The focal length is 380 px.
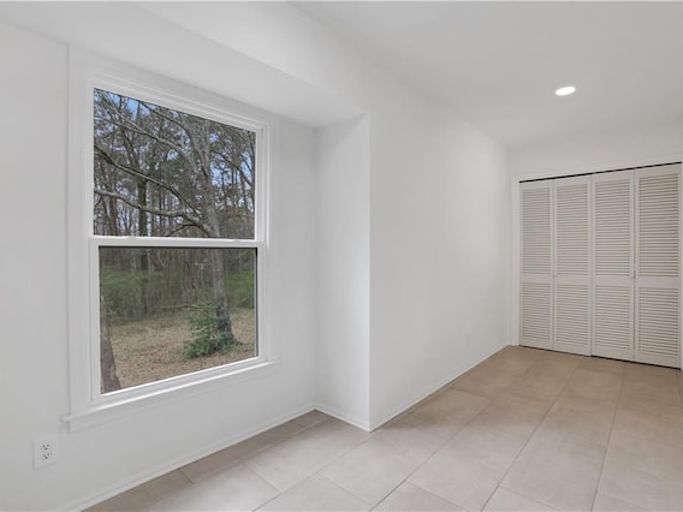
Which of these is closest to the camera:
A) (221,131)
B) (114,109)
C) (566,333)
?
(114,109)

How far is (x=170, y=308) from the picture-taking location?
228 centimetres

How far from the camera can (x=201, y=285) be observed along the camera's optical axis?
94.9 inches

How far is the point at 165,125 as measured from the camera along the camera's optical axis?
7.36ft

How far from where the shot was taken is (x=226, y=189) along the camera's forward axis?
2.54 metres

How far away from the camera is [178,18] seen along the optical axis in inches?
64.4

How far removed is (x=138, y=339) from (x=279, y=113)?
1714 millimetres

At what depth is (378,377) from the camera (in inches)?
106

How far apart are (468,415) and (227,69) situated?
9.24ft

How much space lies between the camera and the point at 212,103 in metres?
2.36

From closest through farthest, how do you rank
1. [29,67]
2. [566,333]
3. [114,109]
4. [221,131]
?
[29,67], [114,109], [221,131], [566,333]

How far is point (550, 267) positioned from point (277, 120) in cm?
374

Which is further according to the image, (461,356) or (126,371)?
(461,356)

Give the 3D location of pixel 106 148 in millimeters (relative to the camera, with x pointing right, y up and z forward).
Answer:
(-1234, 566, 2017)

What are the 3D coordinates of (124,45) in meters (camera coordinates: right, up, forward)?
(-1.02, 1.00, 1.81)

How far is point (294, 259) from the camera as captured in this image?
284cm

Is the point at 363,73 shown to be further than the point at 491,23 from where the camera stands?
Yes

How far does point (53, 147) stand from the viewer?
5.86 ft

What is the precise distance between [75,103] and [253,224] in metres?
1.17

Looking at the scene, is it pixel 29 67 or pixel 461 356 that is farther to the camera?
pixel 461 356

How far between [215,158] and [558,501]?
2.73m

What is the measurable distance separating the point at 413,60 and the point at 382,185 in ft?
2.90

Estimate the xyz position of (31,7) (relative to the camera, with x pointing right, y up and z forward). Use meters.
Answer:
(-1.23, 0.99, 1.54)
